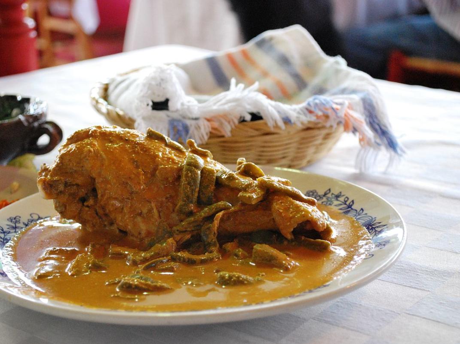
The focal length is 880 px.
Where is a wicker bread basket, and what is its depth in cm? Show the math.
Position in the image: (249, 138)
Edges: (92, 103), (329, 150)
Span in pixels = √((329 − 92)² + (150 − 103)²) = 242 px
True span ≈ 20.2 cm
Distance from the camera = focal length × true span / span in pixels = 880 × 20.2 / 242 = 73.5 cm
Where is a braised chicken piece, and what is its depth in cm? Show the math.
Position in the image: (172, 192)
Edges: (42, 170), (326, 221)
Span in pixels = √((326 − 42)² + (221 − 170)²) = 289 px
True span ≈ 19.2 cm
Distance from the camera = focal length × true span / span in pixels = 880 × 19.2 / 289 = 58.5 cm
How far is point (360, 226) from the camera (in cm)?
60.4
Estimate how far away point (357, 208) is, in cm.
62.8
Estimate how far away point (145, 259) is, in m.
0.566
